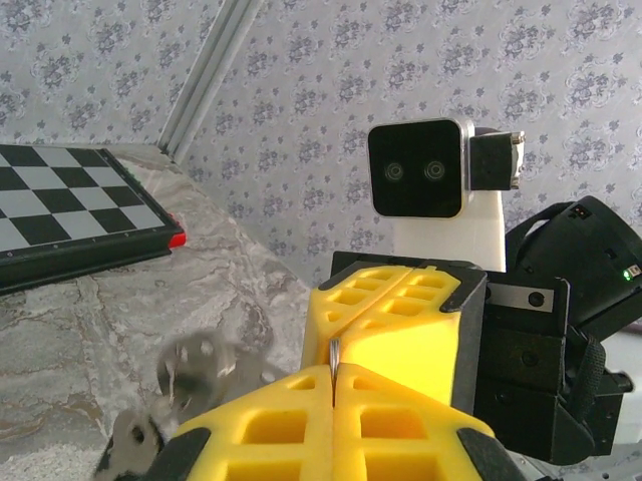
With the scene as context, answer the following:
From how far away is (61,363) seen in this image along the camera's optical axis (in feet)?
1.117

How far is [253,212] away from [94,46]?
36.9 centimetres

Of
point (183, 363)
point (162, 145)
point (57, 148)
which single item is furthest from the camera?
point (162, 145)

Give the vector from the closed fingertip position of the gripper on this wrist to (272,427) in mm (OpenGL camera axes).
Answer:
(-11, 0, 20)

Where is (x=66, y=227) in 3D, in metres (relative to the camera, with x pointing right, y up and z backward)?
(-0.270, 0.014, -0.406)

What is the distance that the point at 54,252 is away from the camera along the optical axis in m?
0.376

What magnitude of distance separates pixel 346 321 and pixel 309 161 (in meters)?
0.631

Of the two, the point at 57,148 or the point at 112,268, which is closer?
the point at 112,268

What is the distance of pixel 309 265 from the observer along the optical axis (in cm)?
76.0

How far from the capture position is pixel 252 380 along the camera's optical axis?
45.0cm

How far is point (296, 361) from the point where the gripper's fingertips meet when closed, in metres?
0.442

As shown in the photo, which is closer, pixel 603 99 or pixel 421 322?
pixel 421 322

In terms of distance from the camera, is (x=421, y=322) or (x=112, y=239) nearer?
(x=421, y=322)

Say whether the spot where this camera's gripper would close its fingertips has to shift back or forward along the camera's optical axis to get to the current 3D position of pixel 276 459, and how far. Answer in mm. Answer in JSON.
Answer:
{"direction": "back", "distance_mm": 35}

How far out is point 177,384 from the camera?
390 mm

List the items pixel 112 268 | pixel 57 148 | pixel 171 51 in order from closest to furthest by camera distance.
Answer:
pixel 112 268 → pixel 57 148 → pixel 171 51

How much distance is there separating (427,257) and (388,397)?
11.5 centimetres

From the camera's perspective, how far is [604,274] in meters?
0.198

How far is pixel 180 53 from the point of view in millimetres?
677

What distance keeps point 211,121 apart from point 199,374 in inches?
20.84

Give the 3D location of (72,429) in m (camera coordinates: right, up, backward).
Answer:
(-0.200, -0.149, -0.307)

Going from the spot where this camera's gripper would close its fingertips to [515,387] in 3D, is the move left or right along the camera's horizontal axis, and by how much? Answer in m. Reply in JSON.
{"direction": "right", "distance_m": 0.070}

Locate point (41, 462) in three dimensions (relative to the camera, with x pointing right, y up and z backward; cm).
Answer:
(-20.5, -16.0, -28.1)

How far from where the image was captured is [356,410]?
0.069 m

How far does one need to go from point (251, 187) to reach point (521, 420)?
2.258 feet

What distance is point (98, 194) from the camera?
0.475 metres

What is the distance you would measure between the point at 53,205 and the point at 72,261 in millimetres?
69
